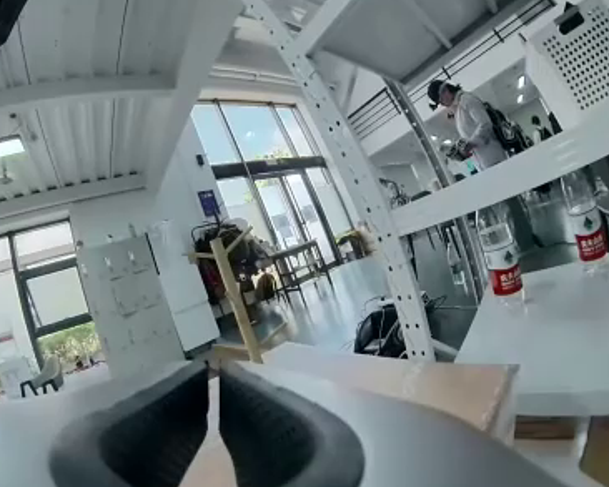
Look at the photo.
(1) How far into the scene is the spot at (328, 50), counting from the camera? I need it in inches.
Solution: approx. 21.3 inches
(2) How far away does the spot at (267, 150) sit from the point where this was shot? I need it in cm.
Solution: approx. 547.8 centimeters
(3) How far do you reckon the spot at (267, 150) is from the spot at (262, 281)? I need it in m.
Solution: approx. 3.167 meters
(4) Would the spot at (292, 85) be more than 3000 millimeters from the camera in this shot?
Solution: yep
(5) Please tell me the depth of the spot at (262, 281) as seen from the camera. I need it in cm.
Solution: approx. 380.7 centimeters
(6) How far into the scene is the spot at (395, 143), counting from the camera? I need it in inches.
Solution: approx. 264.6 inches
